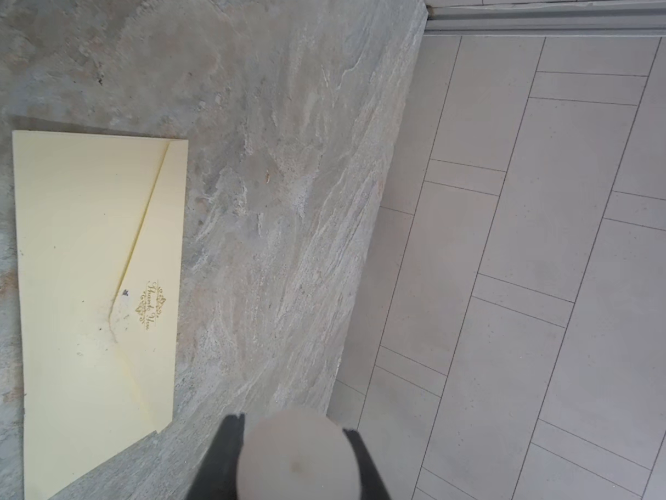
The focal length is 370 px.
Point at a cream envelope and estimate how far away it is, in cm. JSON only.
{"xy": [98, 187], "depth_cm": 21.5}
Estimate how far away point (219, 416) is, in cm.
38.5
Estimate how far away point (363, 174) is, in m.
0.55
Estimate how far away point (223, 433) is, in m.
0.09
